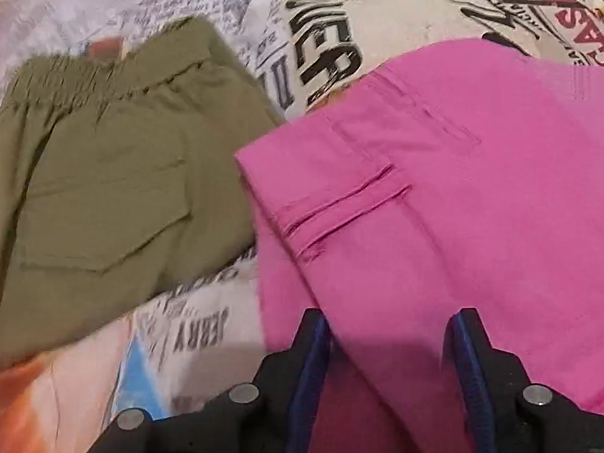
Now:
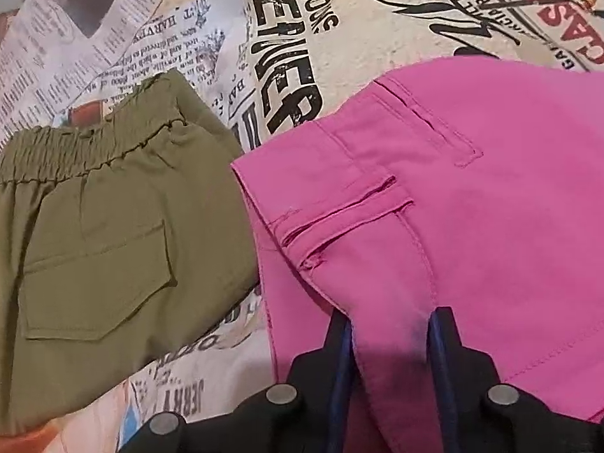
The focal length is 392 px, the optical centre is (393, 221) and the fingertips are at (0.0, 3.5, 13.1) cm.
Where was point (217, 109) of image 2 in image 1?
[244, 58]
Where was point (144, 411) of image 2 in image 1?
[152, 344]
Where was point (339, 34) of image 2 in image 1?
[373, 3]
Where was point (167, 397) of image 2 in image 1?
[182, 328]
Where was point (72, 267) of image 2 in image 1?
[82, 194]
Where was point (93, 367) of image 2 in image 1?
[95, 298]
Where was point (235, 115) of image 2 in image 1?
[263, 65]
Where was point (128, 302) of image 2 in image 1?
[139, 234]
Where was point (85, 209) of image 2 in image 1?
[101, 138]
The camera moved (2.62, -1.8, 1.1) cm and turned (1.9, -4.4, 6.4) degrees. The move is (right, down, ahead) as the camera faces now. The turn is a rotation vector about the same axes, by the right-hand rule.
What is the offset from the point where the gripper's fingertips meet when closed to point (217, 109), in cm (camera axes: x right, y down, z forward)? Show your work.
Match in image 1: (244, 58)
Lens distortion: significant, but it mostly cancels in the depth
Corrected for the turn = (244, 58) rotated by (-1.9, 4.4, -6.4) degrees = (263, 92)
Disparity in x = 263 − 217 = 46 px
Pixels from centre = 263 − 393 = -130 px
Depth = (focal length × move right − pixels from centre × move ahead) ÷ disparity = (392 × 2.62 − (-130) × 1.1) ÷ 46 = (1027.04 − (-143)) ÷ 46 = 1170.04 ÷ 46 = 25.4 cm
Right of the camera ≈ -12.7 cm
Down from the camera ≈ -8.1 cm
From the fingertips = (right, down, depth) − fingertips = (-12.7, -8.1, 25.4) − (0.0, 3.5, 13.1) = (-12.7, -11.6, 12.3) cm
Would the fingertips close on that exact spot? no
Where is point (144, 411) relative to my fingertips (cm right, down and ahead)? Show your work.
Match in image 1: (152, 344)
Lens distortion: too large to triangulate
Depth by eye ≈ 13.6 cm
Right of the camera ≈ -11.3 cm
Down from the camera ≈ 8.6 cm
From the fingertips = (right, down, depth) − fingertips = (-11.3, 8.6, 13.6) − (0.0, 3.5, 13.1) = (-11.3, 5.1, 0.5) cm
Would the fingertips close on that exact spot? no
